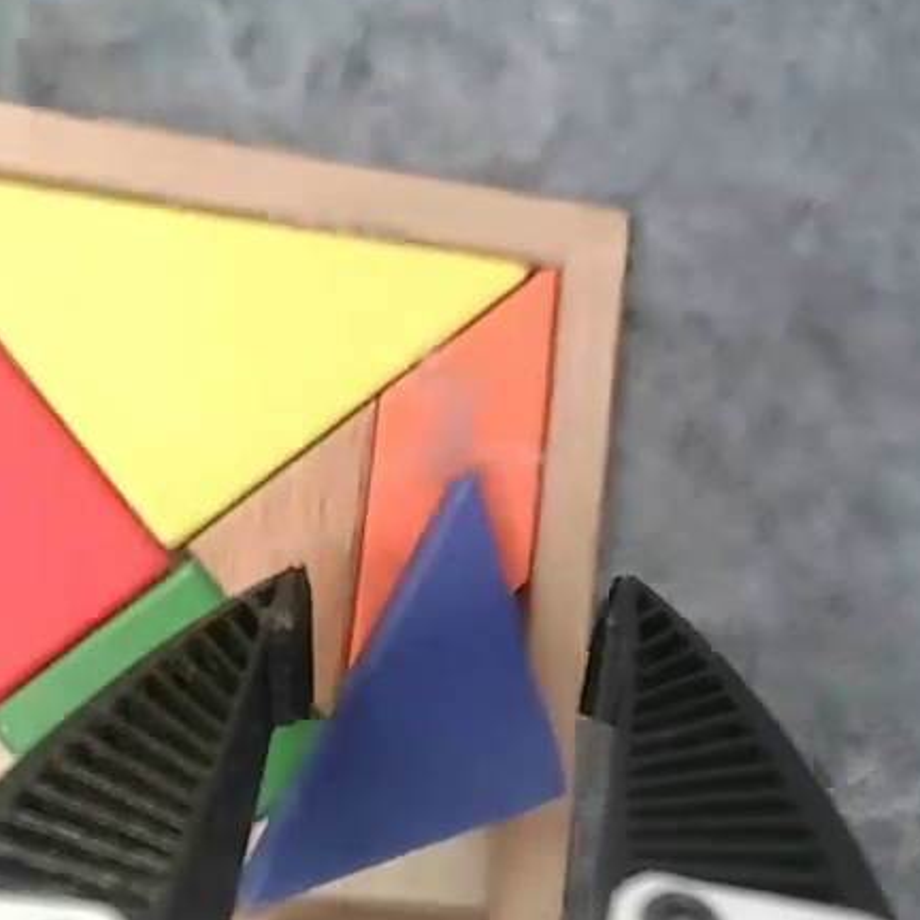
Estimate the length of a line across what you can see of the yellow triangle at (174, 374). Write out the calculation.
Physical size ≈ 4.9 cm
Edges: (150, 530), (200, 212)
Size in pixels = √((200 − 150)² + (530 − 212)²) = 322 px
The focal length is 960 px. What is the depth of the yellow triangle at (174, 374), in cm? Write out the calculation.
Distance = focal length × physical size ÷ size in pixels = 960 × 4.9 ÷ 322 = 14.6 cm
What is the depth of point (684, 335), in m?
0.162
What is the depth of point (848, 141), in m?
0.169
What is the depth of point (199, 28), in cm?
15.7
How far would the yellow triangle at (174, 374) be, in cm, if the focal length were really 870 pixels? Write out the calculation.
Distance = focal length × physical size ÷ size in pixels = 870 × 4.9 ÷ 322 = 13.2 cm
